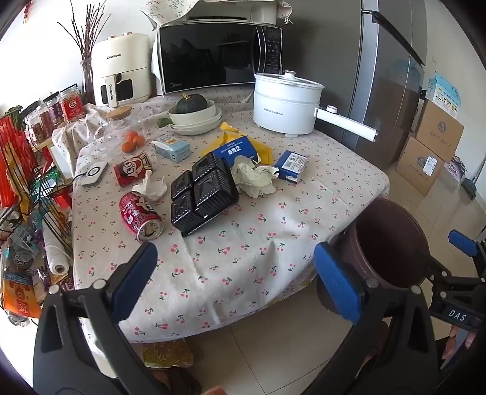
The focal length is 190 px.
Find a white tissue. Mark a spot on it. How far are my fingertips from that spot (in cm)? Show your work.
Where the fingertips would meet: pixel (234, 240), depth: about 13.1 cm
White tissue: pixel (254, 180), depth: about 32.4 cm
Forward = object depth - fingertip depth = 32.4 - 13.1 = 19.3 cm
Right of the fingertips: about 3.3 cm
Down from the fingertips: about -5.4 cm
Straight-line distance = sqrt(forward^2 + right^2 + down^2) = sqrt(19.3^2 + 3.3^2 + (-5.4)^2) = 20.3 cm
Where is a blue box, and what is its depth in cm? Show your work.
Location: (291, 165)
Opposite edges: (276, 161), (303, 171)
Apparent span = sqrt((303 - 276)^2 + (171 - 161)^2) = 29 px
True span: about 6.1 cm
Depth = focal length * true span / apparent span = 190 * 6.1 / 29 = 40.0 cm
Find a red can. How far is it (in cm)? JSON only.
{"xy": [139, 215], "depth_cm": 25.2}
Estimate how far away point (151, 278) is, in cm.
22.7
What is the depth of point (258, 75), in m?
0.489
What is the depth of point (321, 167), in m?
0.424
